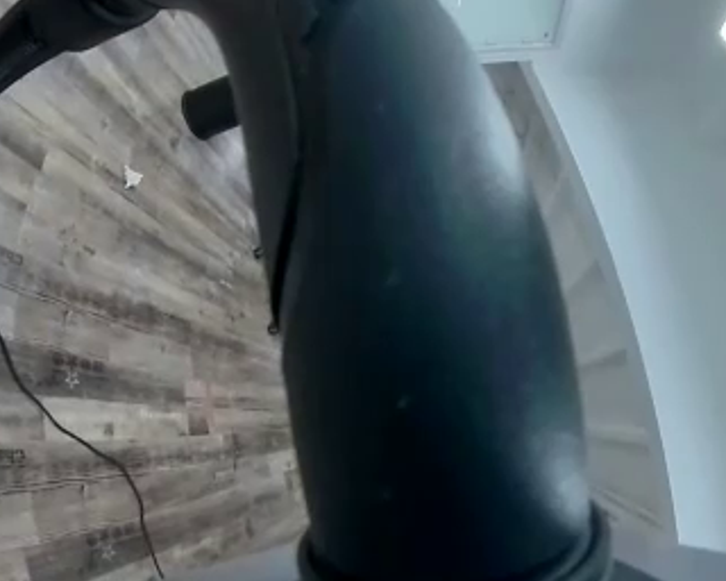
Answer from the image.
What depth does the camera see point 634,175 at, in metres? 2.238 metres.
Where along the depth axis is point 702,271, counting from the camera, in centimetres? 185.0 centimetres.
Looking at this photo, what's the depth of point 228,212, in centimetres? 162.4 centimetres.
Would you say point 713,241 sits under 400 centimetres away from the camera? Yep.
